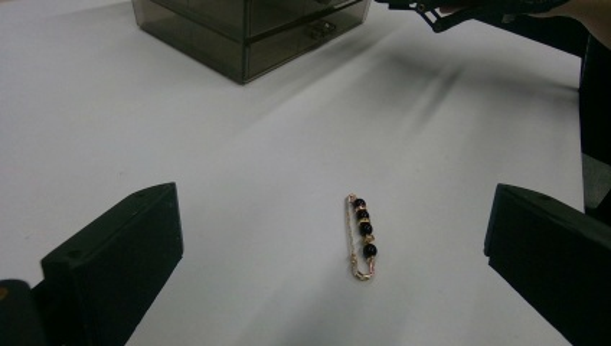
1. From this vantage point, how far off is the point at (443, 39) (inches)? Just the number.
16.2
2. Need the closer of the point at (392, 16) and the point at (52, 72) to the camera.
point at (52, 72)
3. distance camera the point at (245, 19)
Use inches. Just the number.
8.8
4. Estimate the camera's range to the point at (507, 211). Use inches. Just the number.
3.2
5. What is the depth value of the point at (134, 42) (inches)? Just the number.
10.9
